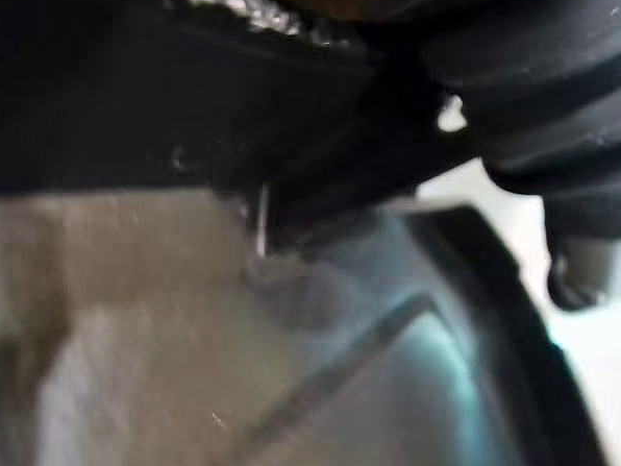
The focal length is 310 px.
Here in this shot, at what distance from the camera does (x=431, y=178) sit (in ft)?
0.27

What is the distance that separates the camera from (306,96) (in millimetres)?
66

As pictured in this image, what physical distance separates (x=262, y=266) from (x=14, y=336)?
6.4cm

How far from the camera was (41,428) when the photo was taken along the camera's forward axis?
13.8 centimetres

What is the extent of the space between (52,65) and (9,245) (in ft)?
0.17

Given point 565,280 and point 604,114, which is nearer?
point 604,114

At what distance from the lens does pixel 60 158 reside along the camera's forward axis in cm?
6.9

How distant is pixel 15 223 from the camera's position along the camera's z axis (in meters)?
0.07

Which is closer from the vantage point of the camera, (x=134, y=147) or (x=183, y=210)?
(x=134, y=147)

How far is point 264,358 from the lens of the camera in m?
0.13

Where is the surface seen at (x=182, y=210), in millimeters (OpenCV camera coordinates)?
(-38, -7, 96)

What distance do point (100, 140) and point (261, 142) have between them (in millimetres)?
33

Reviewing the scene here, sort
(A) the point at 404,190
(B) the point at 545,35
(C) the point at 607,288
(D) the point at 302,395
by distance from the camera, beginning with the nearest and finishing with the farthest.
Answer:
1. (B) the point at 545,35
2. (C) the point at 607,288
3. (A) the point at 404,190
4. (D) the point at 302,395

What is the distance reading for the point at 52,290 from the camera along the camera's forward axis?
0.08m

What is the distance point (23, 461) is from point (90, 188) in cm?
13.7

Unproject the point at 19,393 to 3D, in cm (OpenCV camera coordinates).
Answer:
(-7.4, 4.1, 8.2)

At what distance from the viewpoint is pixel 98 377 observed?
5.71 inches

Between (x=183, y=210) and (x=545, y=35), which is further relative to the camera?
(x=183, y=210)

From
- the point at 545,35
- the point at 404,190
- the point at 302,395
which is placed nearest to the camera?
the point at 545,35

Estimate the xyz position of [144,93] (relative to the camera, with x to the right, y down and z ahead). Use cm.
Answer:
(-3.1, -2.6, 6.0)

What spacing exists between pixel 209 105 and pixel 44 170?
0.128ft

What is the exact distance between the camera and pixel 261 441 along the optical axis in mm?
100

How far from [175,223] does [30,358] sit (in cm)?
4.8
